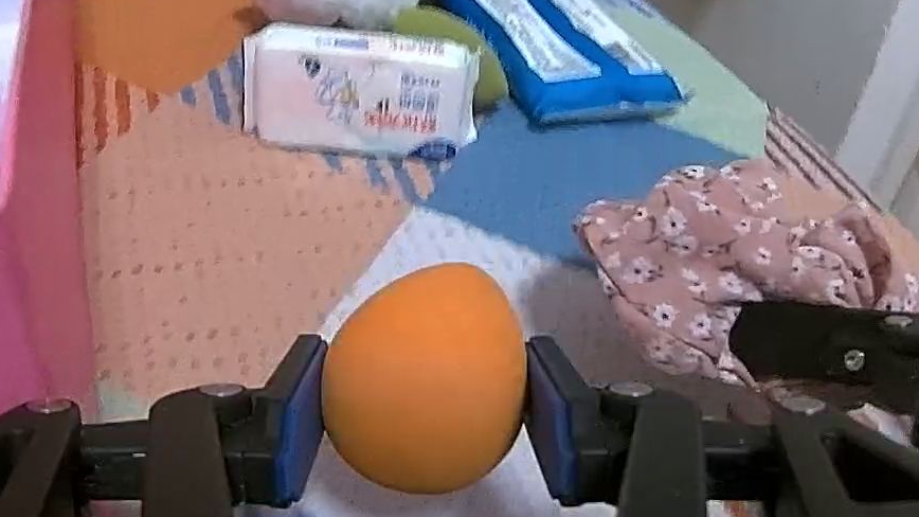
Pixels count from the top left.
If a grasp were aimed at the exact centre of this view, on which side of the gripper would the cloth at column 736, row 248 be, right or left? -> right
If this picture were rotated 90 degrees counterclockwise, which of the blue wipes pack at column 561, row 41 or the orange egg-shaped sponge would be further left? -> the blue wipes pack
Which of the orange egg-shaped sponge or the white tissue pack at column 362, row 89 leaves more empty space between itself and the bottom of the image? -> the white tissue pack
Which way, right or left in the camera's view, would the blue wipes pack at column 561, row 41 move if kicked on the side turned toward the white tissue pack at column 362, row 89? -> right
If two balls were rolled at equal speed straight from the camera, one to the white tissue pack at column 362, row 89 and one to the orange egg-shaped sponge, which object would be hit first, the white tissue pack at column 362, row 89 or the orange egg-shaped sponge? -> the orange egg-shaped sponge
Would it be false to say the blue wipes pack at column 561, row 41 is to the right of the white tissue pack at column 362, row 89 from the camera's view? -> no
